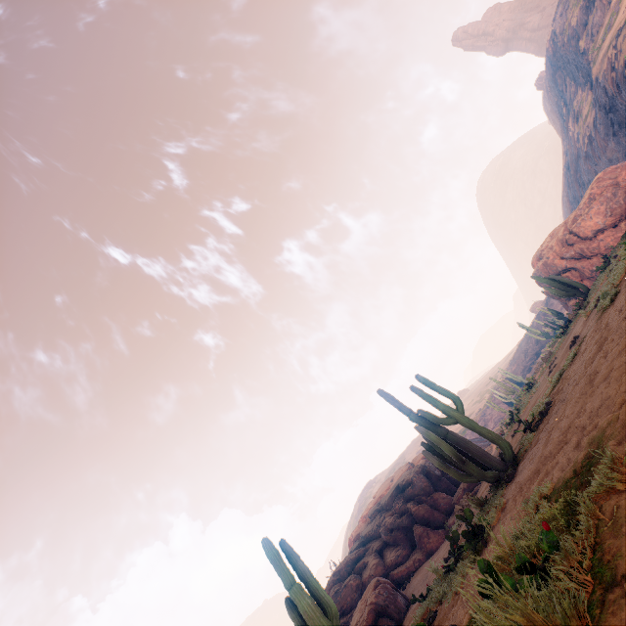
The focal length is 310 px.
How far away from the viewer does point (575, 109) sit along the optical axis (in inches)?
2055

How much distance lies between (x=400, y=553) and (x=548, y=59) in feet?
287

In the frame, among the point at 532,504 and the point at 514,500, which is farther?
the point at 514,500

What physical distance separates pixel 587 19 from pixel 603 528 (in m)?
70.8

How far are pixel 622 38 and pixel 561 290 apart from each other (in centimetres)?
3062

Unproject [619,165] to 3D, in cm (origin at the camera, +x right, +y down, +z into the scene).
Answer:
(2218, -1065, 2264)

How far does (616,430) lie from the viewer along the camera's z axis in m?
2.61

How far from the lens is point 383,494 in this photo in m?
22.0

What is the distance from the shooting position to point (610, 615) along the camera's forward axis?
141 cm

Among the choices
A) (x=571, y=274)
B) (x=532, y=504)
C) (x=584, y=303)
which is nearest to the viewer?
(x=532, y=504)

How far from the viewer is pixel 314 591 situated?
7.06 meters

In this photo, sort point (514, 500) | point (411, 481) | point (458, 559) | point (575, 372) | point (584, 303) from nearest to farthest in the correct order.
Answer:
point (514, 500), point (458, 559), point (575, 372), point (584, 303), point (411, 481)

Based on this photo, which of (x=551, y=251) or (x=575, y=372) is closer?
(x=575, y=372)

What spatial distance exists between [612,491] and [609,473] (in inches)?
4.1

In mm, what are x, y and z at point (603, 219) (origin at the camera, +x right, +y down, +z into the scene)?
(20976, -6733, 22562)

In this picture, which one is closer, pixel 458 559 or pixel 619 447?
pixel 619 447

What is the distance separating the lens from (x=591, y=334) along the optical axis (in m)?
8.22

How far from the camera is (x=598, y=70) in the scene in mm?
36031

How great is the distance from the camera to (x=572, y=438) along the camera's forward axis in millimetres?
3736

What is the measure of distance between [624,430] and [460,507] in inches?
523

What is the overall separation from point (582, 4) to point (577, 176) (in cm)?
2334

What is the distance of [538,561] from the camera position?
247 centimetres

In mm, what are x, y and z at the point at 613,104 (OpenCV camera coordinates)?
(31801, -22080, 33094)
